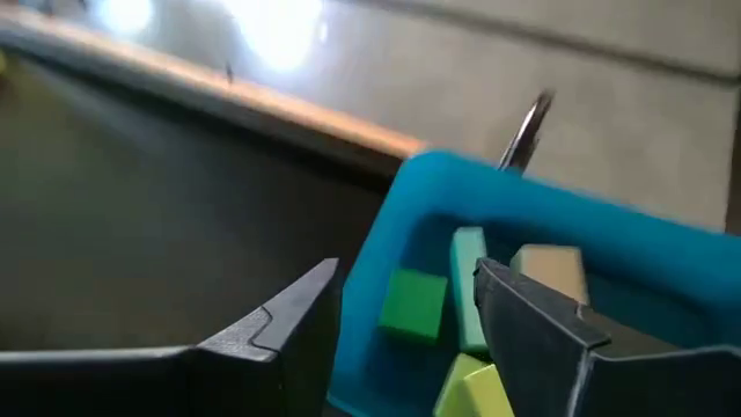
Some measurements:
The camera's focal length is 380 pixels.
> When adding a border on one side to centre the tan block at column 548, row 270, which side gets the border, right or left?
right
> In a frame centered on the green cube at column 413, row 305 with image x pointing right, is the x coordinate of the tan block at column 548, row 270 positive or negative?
positive
